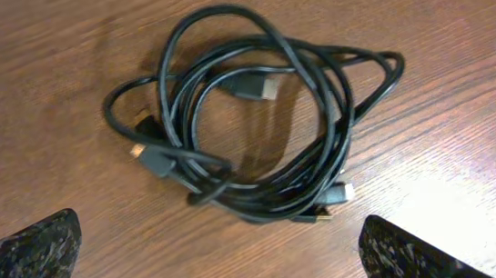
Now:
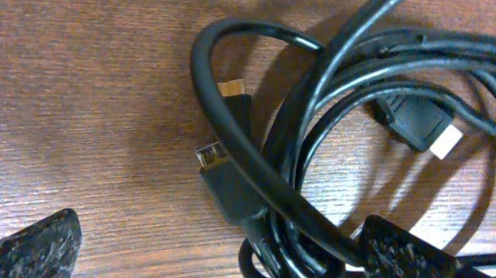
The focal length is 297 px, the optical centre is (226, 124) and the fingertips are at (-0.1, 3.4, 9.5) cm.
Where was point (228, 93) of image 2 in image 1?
[139, 120]
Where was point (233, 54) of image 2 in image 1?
[137, 99]
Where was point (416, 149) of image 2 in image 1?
[262, 101]
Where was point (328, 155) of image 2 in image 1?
[216, 126]
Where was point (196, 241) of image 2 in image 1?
[165, 206]
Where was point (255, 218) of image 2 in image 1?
[171, 168]
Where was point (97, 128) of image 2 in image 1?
[85, 169]
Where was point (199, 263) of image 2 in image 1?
[172, 217]
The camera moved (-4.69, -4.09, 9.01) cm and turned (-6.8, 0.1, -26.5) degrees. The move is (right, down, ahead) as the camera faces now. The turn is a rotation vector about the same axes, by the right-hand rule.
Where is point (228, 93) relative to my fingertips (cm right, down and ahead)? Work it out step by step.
In image 1: (139, 120)
Lens distortion: small
Without the rotation = (139, 120) rotated by (6.8, -0.1, 26.5) degrees = (156, 46)
Disparity in x = 156 - 228 = -72 px
Pixels from centre = 156 - 226 = -70 px
Depth = (focal length * move right - pixels from centre * move ahead) / disparity = (297 * (-4.69) - (-70) * 9.01) / (-72) = (-1392.93 - (-630.7)) / (-72) = -762.23 / (-72) = 10.6 cm
Right of the camera = (x - centre x) * depth / focal length = (228 - 226) * 10.6 / 297 = 0.1 cm
Down from the camera = (y - centre y) * depth / focal length = (93 - 124) * 10.6 / 297 = -1.1 cm
From the fingertips = (right, down, depth) - fingertips = (0.1, -1.1, 10.6) - (-0.1, 3.4, 9.5) = (0.2, -4.5, 1.1) cm
Between the fingers? no
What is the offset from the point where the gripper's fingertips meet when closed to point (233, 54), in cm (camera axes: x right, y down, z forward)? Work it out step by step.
In image 1: (137, 99)
Lens distortion: small
Without the rotation = (137, 99) rotated by (6.8, -0.1, 26.5) degrees = (163, 26)
Disparity in x = 163 - 233 = -70 px
Pixels from centre = 163 - 226 = -63 px
Depth = (focal length * move right - pixels from centre * move ahead) / disparity = (297 * (-4.69) - (-63) * 9.01) / (-70) = (-1392.93 - (-567.63)) / (-70) = -825.3 / (-70) = 11.8 cm
Right of the camera = (x - centre x) * depth / focal length = (233 - 226) * 11.8 / 297 = 0.3 cm
Down from the camera = (y - centre y) * depth / focal length = (54 - 124) * 11.8 / 297 = -2.8 cm
From the fingertips = (right, down, depth) - fingertips = (0.3, -2.8, 11.8) - (-0.1, 3.4, 9.5) = (0.4, -6.2, 2.3) cm
Between the fingers? no
